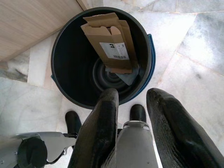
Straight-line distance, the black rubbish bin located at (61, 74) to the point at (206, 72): 57.2 centimeters.
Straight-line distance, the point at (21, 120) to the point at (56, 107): 22.4 centimeters.
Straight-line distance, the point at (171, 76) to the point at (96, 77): 33.1 centimeters.
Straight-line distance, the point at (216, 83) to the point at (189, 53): 16.2 centimeters.
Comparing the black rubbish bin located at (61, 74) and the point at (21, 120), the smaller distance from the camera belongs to the black rubbish bin located at (61, 74).
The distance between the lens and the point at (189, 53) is 60.6 centimeters.
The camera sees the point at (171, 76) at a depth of 61.2 centimeters.
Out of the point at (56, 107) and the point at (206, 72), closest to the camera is the point at (206, 72).
